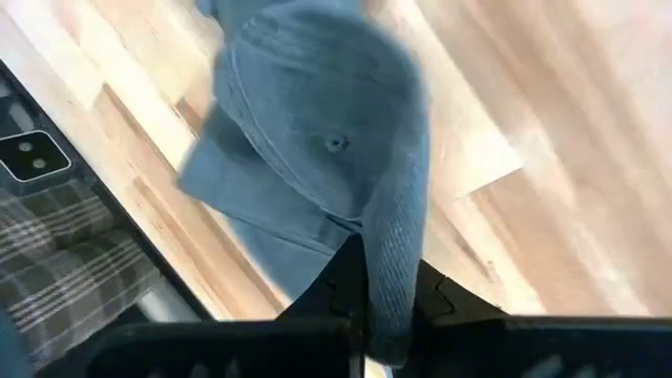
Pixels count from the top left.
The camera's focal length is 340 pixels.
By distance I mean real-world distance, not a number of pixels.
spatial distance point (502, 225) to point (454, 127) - 64 mm
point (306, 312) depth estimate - 60 mm
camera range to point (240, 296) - 313 mm
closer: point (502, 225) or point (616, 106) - point (616, 106)
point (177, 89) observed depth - 253 mm
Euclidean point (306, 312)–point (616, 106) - 175 mm
